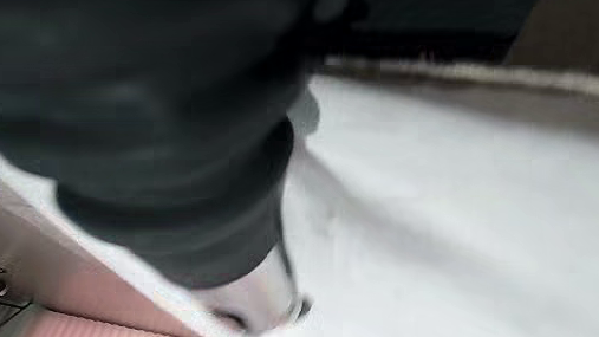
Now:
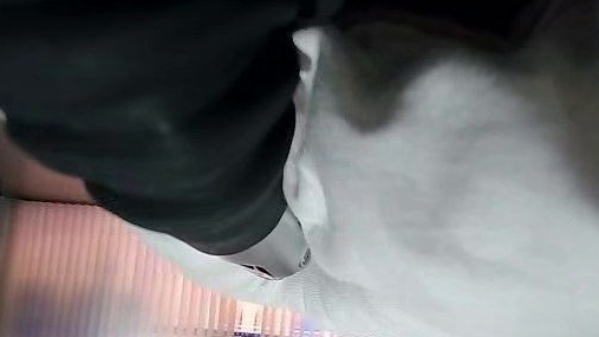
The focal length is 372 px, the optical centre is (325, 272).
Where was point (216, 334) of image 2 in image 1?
out of view
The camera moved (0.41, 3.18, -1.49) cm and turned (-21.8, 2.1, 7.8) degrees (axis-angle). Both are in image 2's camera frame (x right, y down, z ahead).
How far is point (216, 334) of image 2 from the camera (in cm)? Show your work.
Same point in image 1: out of view, so can't triangulate
Estimated depth ≈ 187.9 cm
